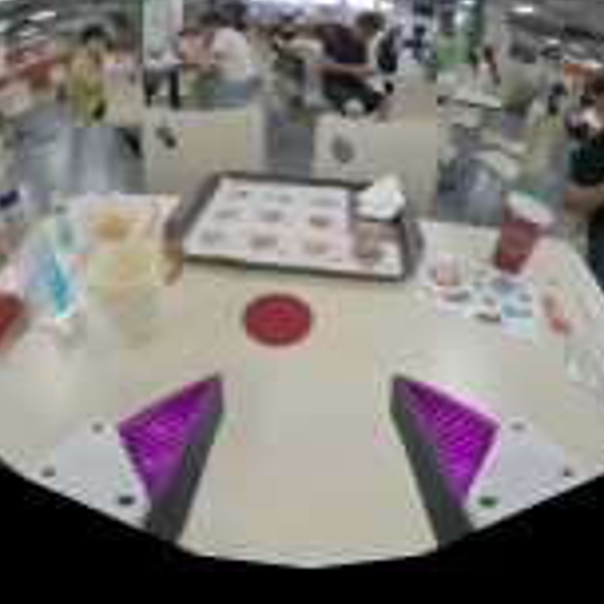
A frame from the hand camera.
Estimate the distance from the camera to the spot at pixel (260, 431).
A. 51 cm B. 34 cm
=> B
Estimate, in the real 3D scene, the distance from the tray near (296, 224) to the patterned plate near (474, 292).
A. 56 cm B. 32 cm
=> B
Measured from the camera, is the reddish cup near (522, 232) farther than the tray near (296, 224)?
A. No B. Yes
=> A
Which one is deeper in the image, the patterned plate near (474, 292) or the white table near (303, 367)?
A. the white table B. the patterned plate
=> B
For this image, determine the depth of the spot at pixel (141, 45).
A. 1464 cm B. 505 cm C. 860 cm D. 296 cm
=> B
Of the small red round coaster near (280, 319) and the spot at pixel (133, 13), which lies nearer to the camera?
A. the small red round coaster near (280, 319) B. the spot at pixel (133, 13)
=> A
How far does the spot at pixel (133, 13) sit from the small red round coaster near (280, 319)?
A. 780 cm B. 1304 cm
=> A
